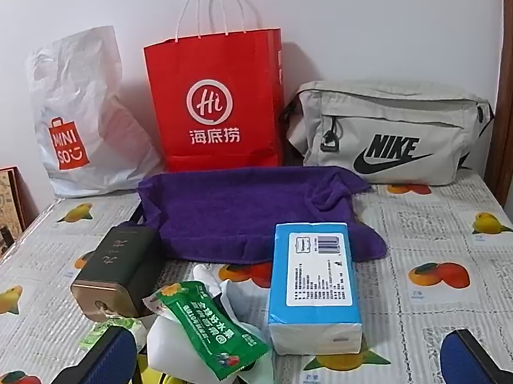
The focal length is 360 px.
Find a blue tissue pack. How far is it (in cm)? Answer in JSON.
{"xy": [312, 297], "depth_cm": 34.5}
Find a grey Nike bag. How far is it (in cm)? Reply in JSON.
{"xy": [392, 132], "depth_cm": 58.6}
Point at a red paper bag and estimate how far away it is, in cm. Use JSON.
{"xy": [218, 98], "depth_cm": 59.0}
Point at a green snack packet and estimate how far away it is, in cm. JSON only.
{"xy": [224, 347], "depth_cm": 30.2}
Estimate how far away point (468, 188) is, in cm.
62.9
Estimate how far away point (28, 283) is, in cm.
44.7
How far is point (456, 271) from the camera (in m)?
0.44
